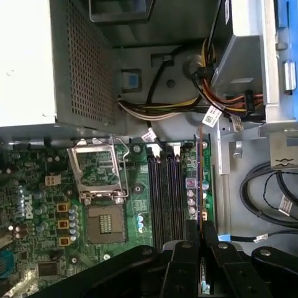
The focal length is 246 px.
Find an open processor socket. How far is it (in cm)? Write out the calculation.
Position in the image: (105, 224)
Edge pixels: (87, 225), (123, 223)
Size in the image = sqrt((123 - 87)^2 + (225 - 223)^2) = 36 px
Physical size: about 3.9 cm
Depth = focal length * physical size / size in the image = 246 * 3.9 / 36 = 26.6 cm
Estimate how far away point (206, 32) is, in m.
0.24
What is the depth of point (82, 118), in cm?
15.5
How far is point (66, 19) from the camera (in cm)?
14.1
